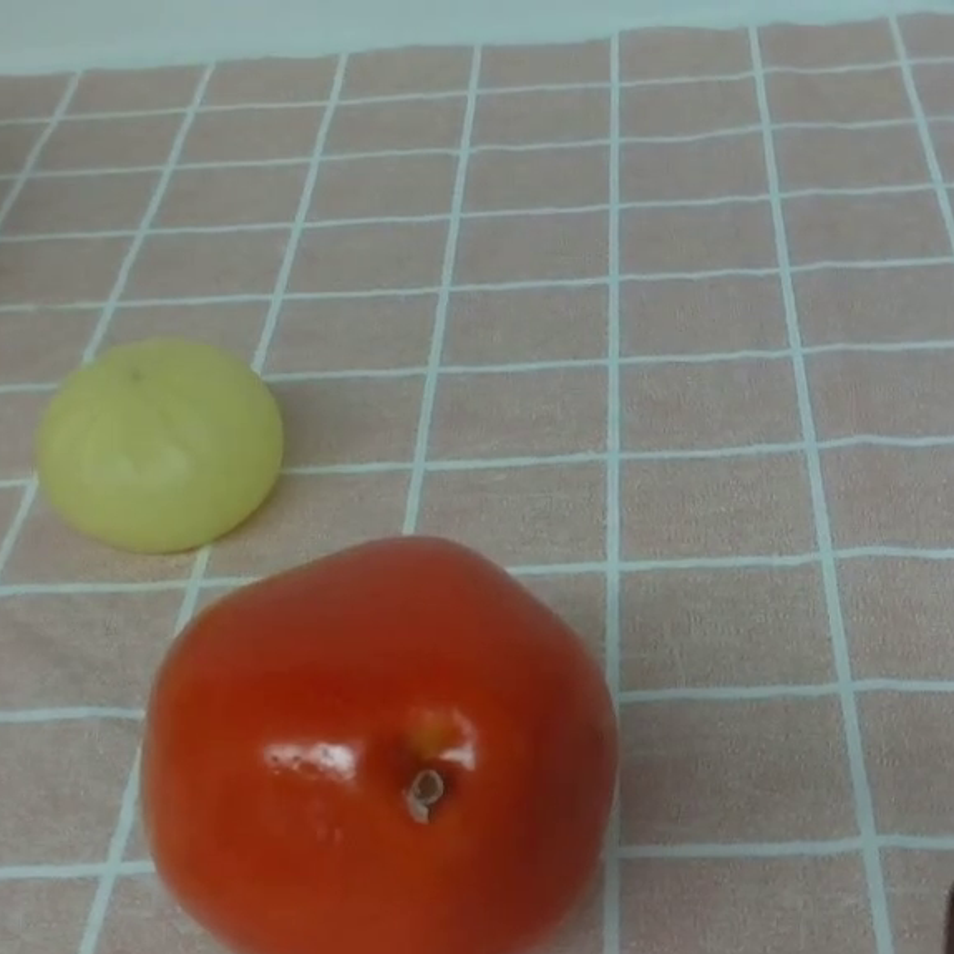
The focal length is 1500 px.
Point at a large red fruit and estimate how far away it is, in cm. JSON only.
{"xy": [377, 782], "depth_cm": 21.7}
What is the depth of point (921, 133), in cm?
47.1
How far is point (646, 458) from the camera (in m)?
0.371
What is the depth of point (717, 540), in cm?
34.8
